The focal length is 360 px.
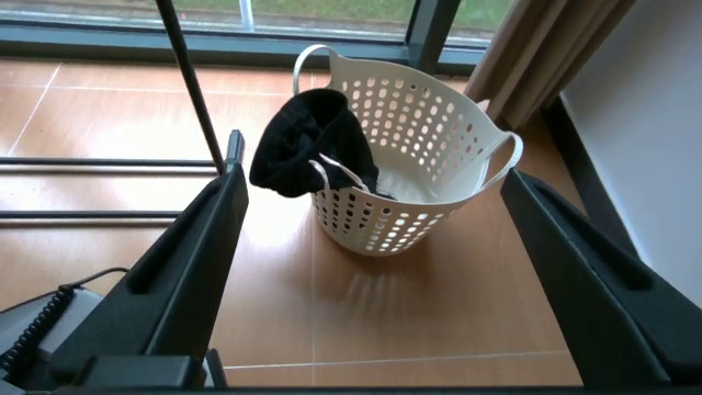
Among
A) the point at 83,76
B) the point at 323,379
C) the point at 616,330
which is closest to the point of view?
the point at 616,330

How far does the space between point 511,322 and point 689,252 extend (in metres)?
0.437

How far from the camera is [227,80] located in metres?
1.067

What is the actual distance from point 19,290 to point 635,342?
1.009 m

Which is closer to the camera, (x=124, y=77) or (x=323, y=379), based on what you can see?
(x=323, y=379)

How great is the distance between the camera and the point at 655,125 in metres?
0.855

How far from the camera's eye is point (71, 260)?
2.518 ft

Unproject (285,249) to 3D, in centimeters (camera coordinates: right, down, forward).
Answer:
(-15.1, 12.1, 84.5)

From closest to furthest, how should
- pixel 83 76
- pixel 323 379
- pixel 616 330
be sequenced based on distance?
pixel 616 330 → pixel 323 379 → pixel 83 76

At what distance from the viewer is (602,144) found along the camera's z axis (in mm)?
1007

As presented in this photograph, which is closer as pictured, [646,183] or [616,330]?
[616,330]

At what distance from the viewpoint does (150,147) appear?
92.0 cm

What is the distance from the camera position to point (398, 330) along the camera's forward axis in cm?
78.1

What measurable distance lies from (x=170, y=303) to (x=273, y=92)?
1004mm

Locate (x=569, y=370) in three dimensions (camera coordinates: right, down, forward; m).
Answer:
(0.489, 0.380, 0.777)

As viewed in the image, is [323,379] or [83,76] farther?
[83,76]

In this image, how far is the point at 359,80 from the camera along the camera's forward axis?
35.42 inches

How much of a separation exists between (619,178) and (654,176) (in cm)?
9.4

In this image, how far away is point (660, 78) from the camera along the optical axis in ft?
2.737

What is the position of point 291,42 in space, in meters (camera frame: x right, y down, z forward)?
(-0.193, -0.519, 1.170)

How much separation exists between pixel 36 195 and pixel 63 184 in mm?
58

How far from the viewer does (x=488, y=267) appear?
872 mm

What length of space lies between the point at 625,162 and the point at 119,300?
1168mm
